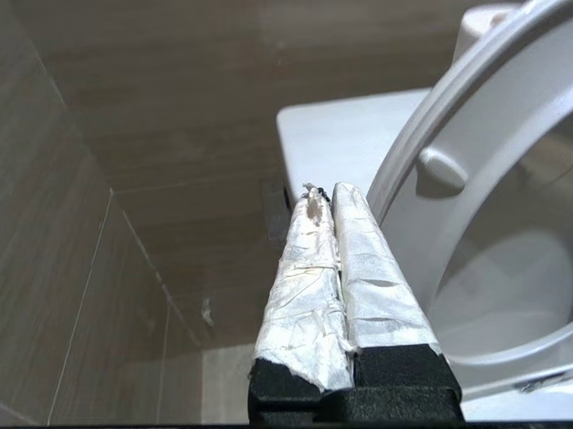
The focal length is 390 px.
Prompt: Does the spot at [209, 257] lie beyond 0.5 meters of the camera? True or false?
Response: true

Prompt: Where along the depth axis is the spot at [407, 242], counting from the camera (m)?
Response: 0.303 meters or so.

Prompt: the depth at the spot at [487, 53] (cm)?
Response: Looks like 22.9 centimeters.

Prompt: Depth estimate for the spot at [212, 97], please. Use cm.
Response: 54.3 centimeters, roughly.

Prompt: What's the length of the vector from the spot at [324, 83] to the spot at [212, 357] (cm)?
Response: Roughly 76.6 centimeters in a straight line.

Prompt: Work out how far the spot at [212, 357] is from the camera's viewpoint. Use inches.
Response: The depth is 39.9 inches.

